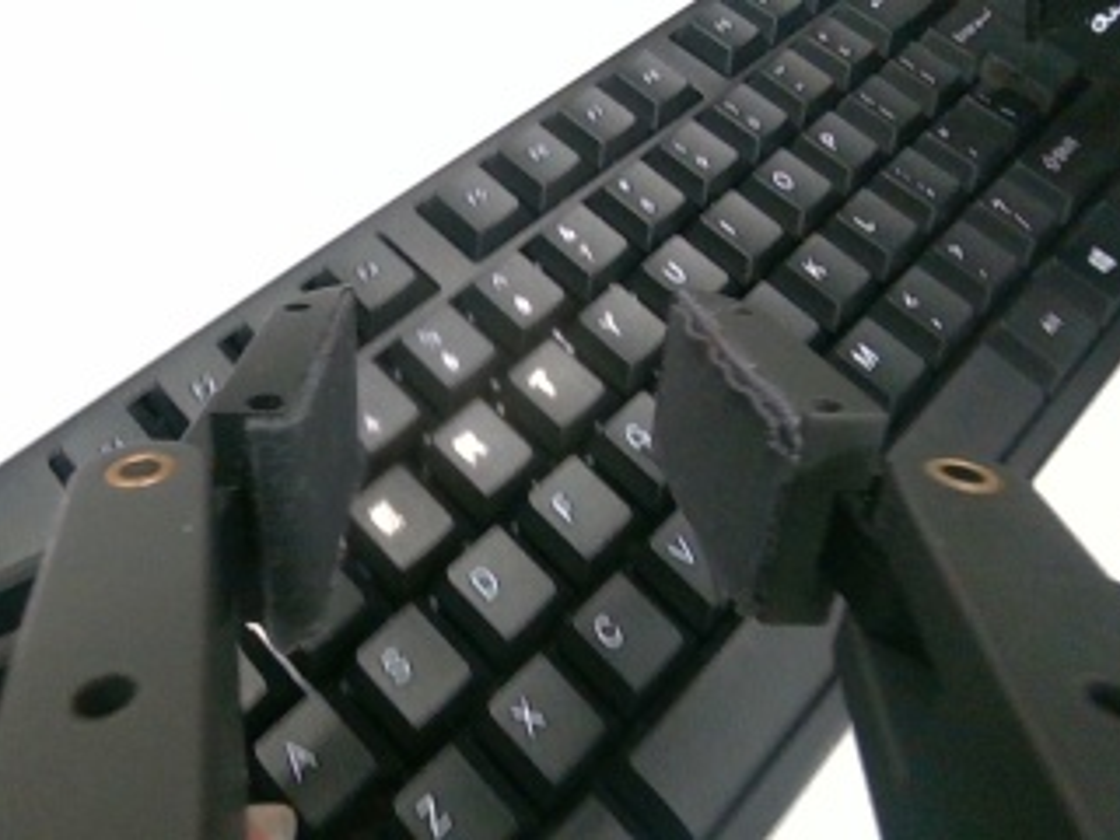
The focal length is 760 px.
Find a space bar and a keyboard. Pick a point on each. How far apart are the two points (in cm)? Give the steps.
Space bar: pixel (712, 740), depth ≈ 11.5 cm
Keyboard: pixel (782, 162), depth ≈ 16.6 cm
Offset in the image plane ≈ 11.0 cm
Depth offset = 16.6 - 11.5 = 5.1 cm
Total distance = sqrt(offset in the image plane^2 + depth offset^2) = sqrt(11.0^2 + 5.1^2) = 12.1 cm
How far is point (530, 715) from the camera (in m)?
0.114
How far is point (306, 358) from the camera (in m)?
0.093
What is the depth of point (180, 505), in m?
0.074
